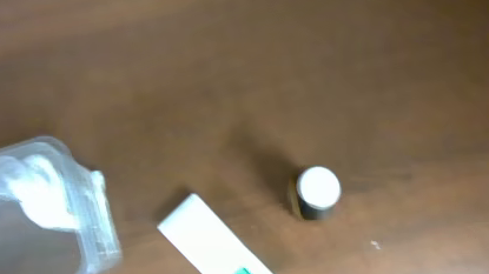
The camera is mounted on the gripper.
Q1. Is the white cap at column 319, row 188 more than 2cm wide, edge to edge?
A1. Yes.

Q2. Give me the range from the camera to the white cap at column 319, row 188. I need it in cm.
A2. 31.5cm, roughly.

